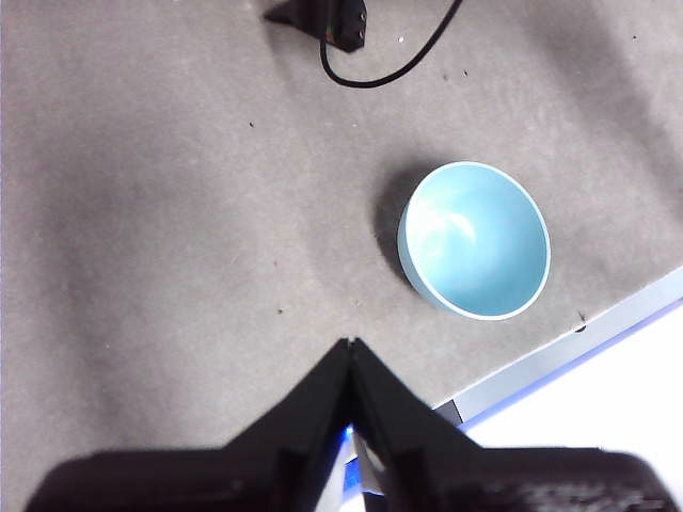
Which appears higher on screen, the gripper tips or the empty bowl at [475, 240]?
The empty bowl at [475, 240]

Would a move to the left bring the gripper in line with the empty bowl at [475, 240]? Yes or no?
No

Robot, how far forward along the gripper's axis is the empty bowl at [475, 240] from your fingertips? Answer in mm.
280

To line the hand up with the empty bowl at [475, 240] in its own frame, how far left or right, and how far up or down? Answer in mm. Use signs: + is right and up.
(104, -58)

